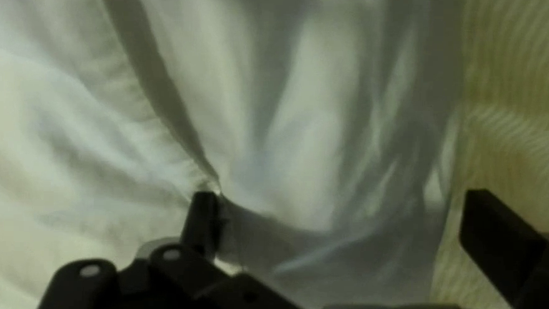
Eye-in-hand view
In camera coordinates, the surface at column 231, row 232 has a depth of 0.151 meters.
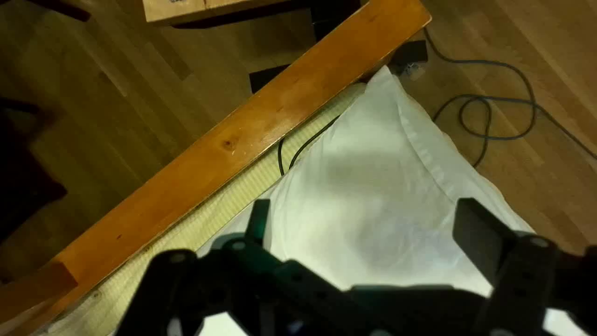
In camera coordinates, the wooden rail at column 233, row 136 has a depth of 0.446 meters.
